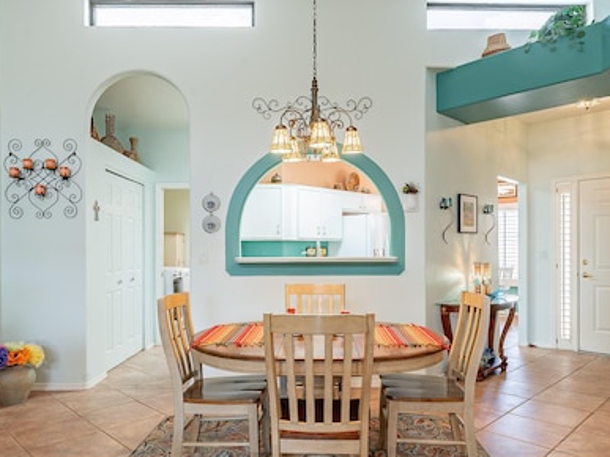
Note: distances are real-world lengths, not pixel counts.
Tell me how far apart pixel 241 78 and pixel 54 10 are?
66.3 inches

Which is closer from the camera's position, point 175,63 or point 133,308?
point 175,63

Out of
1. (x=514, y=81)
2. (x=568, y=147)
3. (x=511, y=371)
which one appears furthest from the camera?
(x=568, y=147)

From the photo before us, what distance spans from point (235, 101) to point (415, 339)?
259 cm

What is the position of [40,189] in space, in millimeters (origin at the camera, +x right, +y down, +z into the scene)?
(-2213, -314, 3870)

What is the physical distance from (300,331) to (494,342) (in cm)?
337

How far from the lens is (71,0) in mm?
4037

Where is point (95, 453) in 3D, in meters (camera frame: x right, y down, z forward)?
(-1.24, 1.33, 2.66)

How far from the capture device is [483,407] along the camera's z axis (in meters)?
3.43

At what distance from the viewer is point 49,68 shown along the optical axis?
398 centimetres

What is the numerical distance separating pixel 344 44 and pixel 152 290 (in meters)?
3.52

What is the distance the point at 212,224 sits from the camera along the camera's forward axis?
12.9ft

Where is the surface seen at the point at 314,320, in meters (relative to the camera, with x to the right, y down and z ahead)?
(0.04, 0.36, 1.75)

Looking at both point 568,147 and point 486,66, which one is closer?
point 486,66

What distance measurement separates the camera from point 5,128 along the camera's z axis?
394 centimetres

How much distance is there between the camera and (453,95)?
13.4 feet

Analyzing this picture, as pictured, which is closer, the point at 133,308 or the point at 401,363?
the point at 401,363

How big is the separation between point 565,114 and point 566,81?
2.15 m

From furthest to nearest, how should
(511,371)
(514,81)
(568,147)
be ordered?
(568,147) → (511,371) → (514,81)

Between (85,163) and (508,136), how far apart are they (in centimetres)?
448

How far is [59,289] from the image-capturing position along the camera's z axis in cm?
387

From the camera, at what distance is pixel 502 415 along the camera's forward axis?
326 centimetres

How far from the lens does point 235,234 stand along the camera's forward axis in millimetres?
3938
